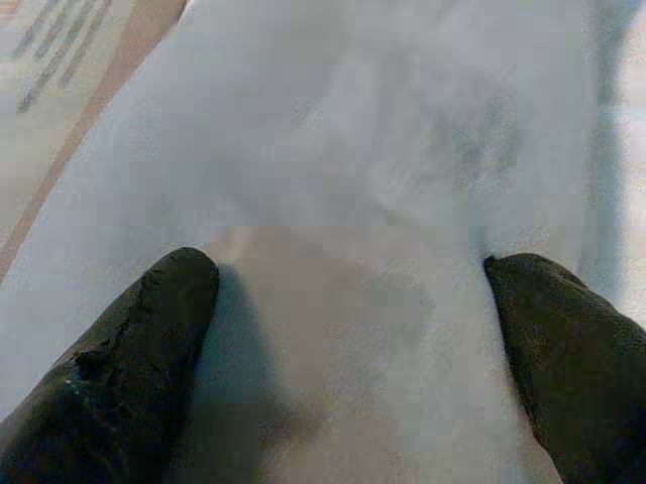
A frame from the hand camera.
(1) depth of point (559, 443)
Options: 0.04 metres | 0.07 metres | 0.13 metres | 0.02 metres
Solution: 0.07 metres
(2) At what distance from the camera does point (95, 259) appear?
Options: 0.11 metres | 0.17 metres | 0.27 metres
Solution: 0.11 metres
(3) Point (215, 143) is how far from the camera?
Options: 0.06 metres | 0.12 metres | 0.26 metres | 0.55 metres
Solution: 0.12 metres
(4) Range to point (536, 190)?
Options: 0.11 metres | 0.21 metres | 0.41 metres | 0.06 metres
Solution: 0.11 metres
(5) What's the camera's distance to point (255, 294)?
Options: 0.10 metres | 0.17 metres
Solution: 0.10 metres
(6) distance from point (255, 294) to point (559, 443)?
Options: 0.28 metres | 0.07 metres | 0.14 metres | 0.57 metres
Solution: 0.07 metres
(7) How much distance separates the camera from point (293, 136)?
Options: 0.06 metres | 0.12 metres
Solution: 0.12 metres
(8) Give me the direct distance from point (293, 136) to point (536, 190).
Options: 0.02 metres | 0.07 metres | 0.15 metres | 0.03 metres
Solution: 0.07 metres
